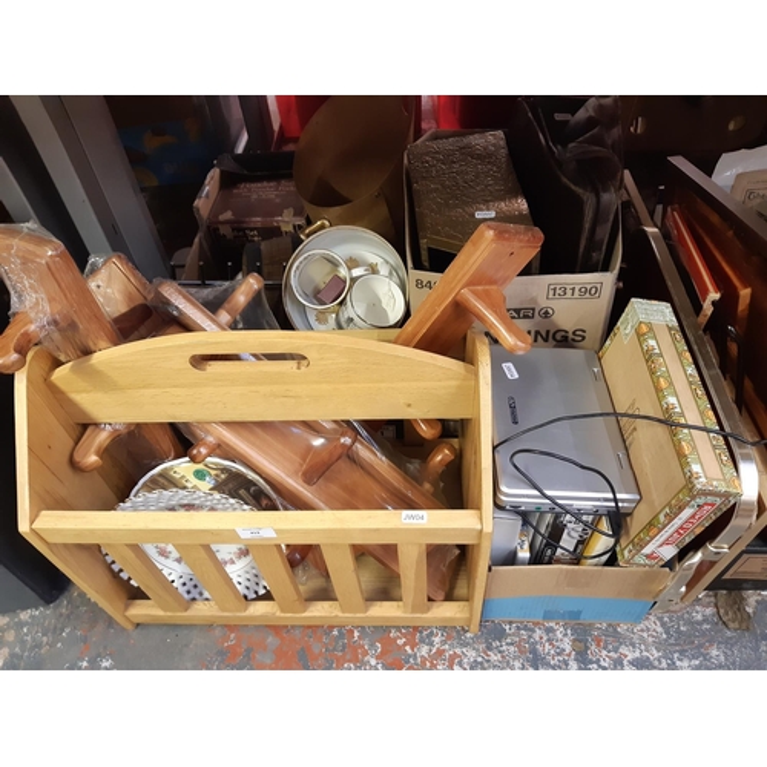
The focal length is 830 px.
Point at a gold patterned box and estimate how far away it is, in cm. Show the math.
Location: (664, 450)
Edge pixels: (646, 302), (680, 548)
Size in pixels = √((680 - 646)² + (548 - 302)²) = 248 px
Physical size ≈ 24.8 cm
Distance = focal length × physical size / size in pixels = 830 × 24.8 / 248 = 83.0 cm
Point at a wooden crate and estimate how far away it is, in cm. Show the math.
Location: (255, 396)
Edge pixels: (20, 460), (490, 493)
Size in pixels = √((490 - 20)² + (493 - 460)²) = 471 px
Physical size ≈ 46.6 cm
Distance = focal length × physical size / size in pixels = 830 × 46.6 / 471 = 82.1 cm
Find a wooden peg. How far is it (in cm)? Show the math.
Location: (494, 316)
Edge pixels: (468, 287), (526, 350)
Size in pixels = √((526 - 468)² + (350 - 287)²) = 86 px
Physical size ≈ 7.8 cm
Distance = focal length × physical size / size in pixels = 830 × 7.8 / 86 = 75.3 cm
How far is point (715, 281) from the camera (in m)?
0.97
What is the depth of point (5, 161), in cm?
91.8
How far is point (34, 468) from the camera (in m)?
0.79
